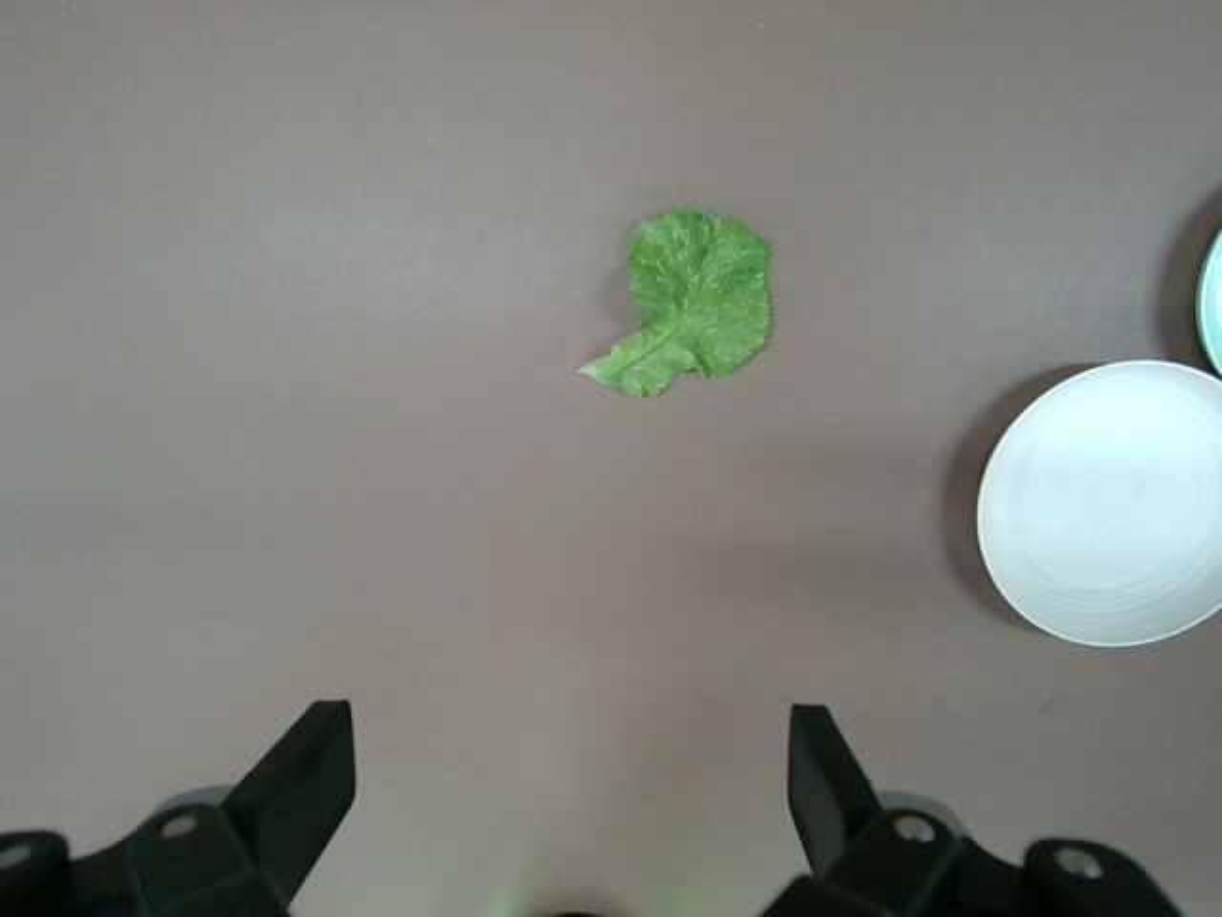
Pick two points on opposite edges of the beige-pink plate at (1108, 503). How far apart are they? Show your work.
True size ≈ 22.2 cm
Edges: (1098, 367), (1098, 646)
Size in pixels = 646 - 367 = 279 px
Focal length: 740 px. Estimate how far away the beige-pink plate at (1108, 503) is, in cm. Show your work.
Depth = focal length · true size / size in pixels = 740 · 22.2 / 279 = 58.9 cm
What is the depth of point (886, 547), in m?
0.606
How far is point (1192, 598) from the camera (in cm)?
58.3
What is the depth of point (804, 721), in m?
0.141
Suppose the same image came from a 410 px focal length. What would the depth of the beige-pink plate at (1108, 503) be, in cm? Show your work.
Depth = focal length · true size / size in pixels = 410 · 22.2 / 279 = 32.6 cm
